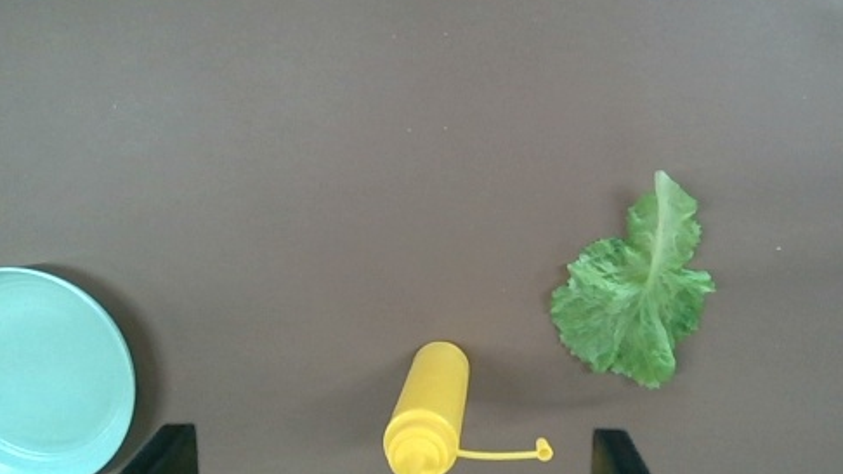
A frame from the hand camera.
### If the image were spun half a turn in its own plane, would the yellow squeeze bottle near 427,410 lie to the left or right of the green lettuce leaf near 635,290?
Right

### To close the gap between the green lettuce leaf near 635,290 and the yellow squeeze bottle near 427,410 by moving only the green lettuce leaf near 635,290, which way should the arm slide it in the image, left or right?
Left

